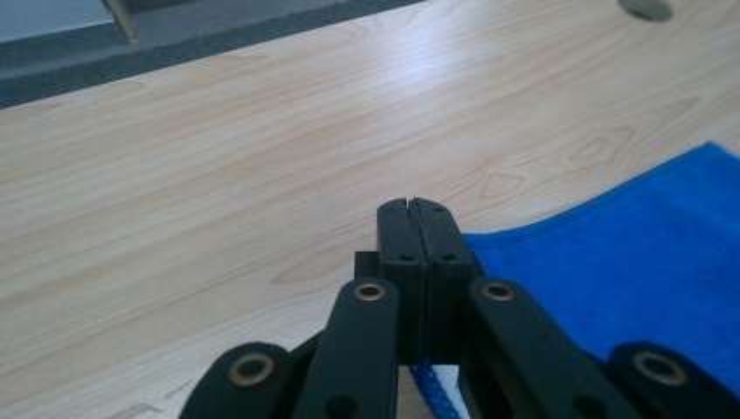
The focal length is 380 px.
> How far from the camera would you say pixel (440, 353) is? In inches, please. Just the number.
3.3
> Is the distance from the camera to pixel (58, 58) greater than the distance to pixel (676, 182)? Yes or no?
Yes
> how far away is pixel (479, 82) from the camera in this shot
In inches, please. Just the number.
10.8
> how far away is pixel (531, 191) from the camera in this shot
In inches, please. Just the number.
8.9
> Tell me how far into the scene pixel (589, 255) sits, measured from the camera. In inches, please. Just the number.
8.0
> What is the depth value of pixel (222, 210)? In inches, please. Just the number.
8.1
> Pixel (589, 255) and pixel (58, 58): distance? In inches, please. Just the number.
57.4
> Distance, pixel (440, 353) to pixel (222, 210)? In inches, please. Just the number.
6.3
